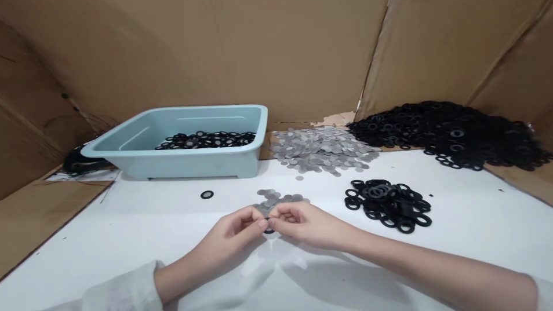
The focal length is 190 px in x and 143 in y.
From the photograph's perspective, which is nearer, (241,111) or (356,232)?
(356,232)

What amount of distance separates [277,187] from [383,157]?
0.907ft

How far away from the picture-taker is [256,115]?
0.49 meters

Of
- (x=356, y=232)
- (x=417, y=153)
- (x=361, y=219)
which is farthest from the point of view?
(x=417, y=153)

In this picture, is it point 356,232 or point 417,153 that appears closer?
point 356,232

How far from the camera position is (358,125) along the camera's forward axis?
534mm

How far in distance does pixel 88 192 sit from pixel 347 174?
1.740 ft

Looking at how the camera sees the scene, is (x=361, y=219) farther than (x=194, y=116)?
No

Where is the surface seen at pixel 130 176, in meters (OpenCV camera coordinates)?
(-0.317, 0.061, 0.407)

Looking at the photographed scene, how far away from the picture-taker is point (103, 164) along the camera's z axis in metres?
0.41

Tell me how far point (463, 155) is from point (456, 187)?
136 millimetres

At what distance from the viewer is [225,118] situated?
497 millimetres

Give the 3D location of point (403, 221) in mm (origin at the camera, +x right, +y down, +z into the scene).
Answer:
(190, 132, 283)

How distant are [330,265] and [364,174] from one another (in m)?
0.23

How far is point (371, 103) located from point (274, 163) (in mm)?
373

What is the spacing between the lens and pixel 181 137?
0.52m

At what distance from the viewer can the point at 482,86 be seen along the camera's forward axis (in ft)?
1.66

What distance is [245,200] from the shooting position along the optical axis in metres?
0.34

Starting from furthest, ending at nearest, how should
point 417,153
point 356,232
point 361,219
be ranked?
point 417,153
point 361,219
point 356,232

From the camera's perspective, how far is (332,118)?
61.6 cm

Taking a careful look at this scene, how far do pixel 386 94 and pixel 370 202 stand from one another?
1.361ft

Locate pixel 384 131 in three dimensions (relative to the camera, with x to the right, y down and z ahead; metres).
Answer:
(0.298, -0.088, 0.510)

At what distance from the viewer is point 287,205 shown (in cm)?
25.1
